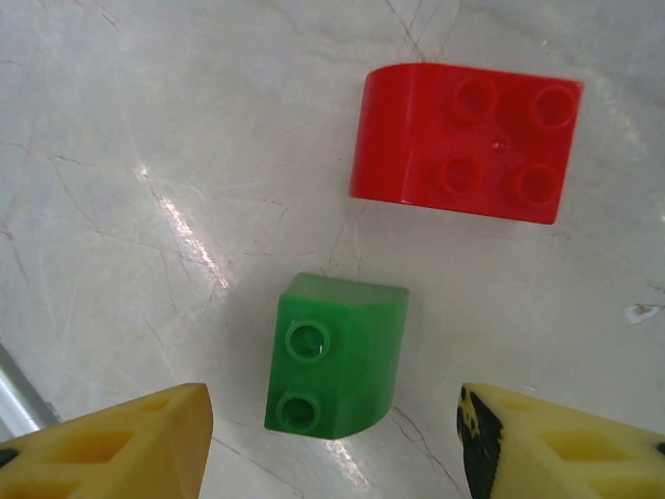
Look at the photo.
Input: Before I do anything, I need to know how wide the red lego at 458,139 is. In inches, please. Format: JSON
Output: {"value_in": 1.2}
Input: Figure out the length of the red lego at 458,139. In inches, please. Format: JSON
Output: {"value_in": 1.9}
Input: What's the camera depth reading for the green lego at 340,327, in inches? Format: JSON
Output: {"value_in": 3.4}
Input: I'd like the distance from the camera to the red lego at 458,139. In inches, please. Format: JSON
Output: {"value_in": 3.5}
